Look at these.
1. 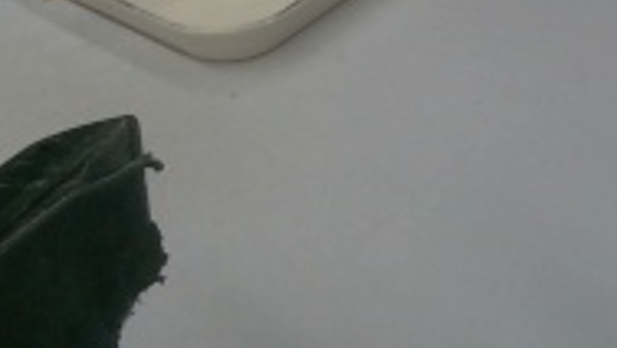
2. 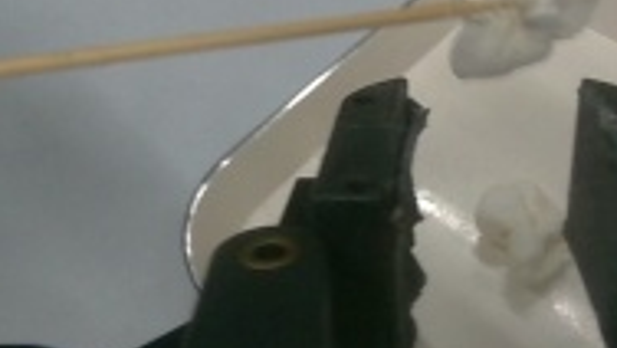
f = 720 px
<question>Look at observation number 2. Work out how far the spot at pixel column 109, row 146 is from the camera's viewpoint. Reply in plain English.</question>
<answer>Estimated at 22.7 cm.</answer>
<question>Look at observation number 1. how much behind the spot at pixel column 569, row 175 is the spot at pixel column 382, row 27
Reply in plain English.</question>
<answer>6.9 cm farther.</answer>
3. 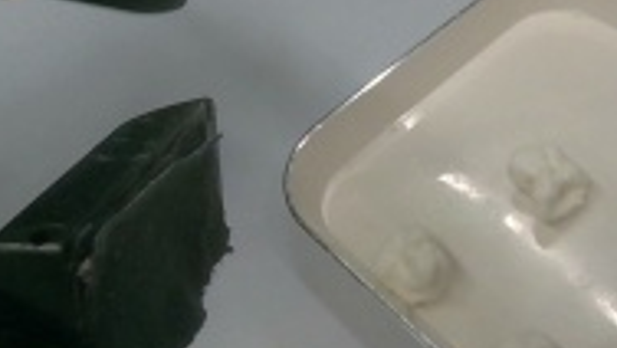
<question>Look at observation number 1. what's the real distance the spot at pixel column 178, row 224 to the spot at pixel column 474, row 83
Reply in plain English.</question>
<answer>11.4 cm</answer>
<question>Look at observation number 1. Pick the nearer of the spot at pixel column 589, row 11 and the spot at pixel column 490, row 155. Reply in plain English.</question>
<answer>The spot at pixel column 490, row 155, by the look of it.</answer>
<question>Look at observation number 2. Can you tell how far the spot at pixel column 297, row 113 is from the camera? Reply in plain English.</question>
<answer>Close to 20.1 cm.</answer>
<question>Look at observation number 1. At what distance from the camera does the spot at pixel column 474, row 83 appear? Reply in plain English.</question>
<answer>25.6 cm, roughly.</answer>
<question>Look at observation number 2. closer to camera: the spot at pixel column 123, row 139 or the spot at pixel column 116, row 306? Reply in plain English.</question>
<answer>Looks like the spot at pixel column 116, row 306.</answer>
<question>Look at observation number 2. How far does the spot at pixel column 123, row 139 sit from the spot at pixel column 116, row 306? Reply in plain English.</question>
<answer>Roughly 5.4 cm.</answer>
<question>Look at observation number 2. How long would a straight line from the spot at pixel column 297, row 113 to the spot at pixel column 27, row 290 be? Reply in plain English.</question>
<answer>Looks like 8.4 cm.</answer>
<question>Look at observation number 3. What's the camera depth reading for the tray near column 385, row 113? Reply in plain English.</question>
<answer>Around 25.8 cm.</answer>
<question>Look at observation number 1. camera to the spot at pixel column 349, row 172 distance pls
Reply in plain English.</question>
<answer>22.9 cm, roughly.</answer>
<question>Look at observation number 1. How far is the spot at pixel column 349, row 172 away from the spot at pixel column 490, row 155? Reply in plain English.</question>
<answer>Just about 4.6 cm.</answer>
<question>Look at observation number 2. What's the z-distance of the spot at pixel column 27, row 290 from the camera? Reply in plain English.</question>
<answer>Around 20.5 cm.</answer>
